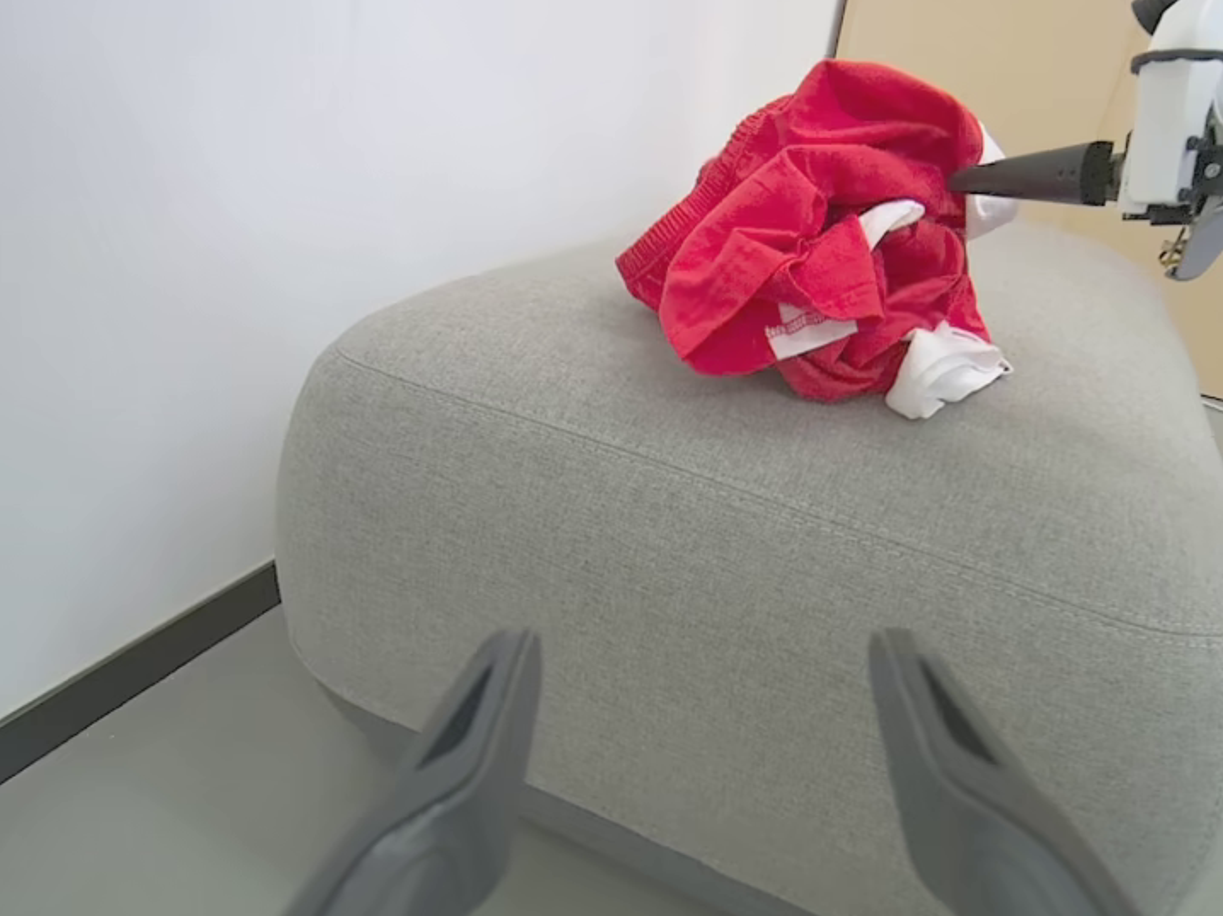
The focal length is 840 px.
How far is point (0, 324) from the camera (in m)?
0.456
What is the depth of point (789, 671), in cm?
37.5
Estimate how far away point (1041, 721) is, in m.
0.348
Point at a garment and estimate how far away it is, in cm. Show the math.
Pixel: (794, 271)
Edge pixels: (709, 374), (997, 151)
Span in the image = √((997 - 709)² + (374 - 151)²) = 364 px
Real span ≈ 17.7 cm
Distance = focal length · real span / span in the image = 840 · 17.7 / 364 = 40.8 cm
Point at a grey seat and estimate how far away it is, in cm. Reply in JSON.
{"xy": [597, 496], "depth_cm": 39.3}
